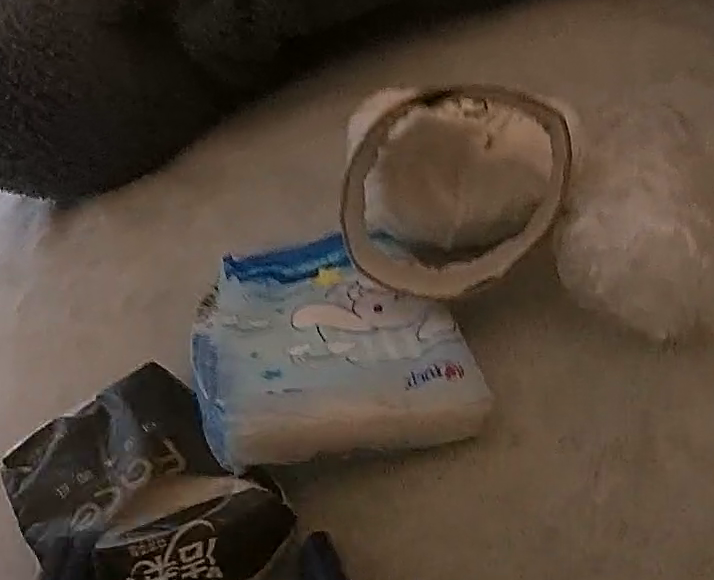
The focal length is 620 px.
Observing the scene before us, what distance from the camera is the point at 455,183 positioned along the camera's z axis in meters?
0.150

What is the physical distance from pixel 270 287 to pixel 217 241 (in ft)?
0.256

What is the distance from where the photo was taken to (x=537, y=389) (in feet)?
0.428

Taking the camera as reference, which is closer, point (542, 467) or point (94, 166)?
point (542, 467)

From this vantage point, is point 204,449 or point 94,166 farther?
point 94,166

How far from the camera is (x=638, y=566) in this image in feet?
0.319

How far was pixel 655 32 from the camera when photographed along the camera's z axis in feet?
0.707

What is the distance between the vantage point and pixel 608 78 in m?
0.205

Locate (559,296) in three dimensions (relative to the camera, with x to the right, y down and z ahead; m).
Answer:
(0.050, 0.000, 0.145)

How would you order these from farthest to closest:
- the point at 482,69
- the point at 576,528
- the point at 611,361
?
1. the point at 482,69
2. the point at 611,361
3. the point at 576,528

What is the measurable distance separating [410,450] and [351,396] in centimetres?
2.1

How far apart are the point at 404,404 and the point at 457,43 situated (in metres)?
0.191

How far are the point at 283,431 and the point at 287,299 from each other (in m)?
0.037

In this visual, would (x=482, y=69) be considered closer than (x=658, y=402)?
No

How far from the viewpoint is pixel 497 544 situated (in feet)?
0.361

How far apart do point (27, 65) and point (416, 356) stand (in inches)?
8.37

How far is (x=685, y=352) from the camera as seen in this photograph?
0.123 m

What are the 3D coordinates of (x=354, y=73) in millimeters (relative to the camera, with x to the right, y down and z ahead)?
(3, -98, 267)

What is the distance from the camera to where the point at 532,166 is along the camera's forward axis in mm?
144

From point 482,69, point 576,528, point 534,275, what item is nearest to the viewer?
point 576,528

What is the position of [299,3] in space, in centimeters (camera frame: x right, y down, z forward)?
(-1.7, -12.3, 24.4)

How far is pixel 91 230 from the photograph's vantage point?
0.873 ft

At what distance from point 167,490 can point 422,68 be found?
203 millimetres
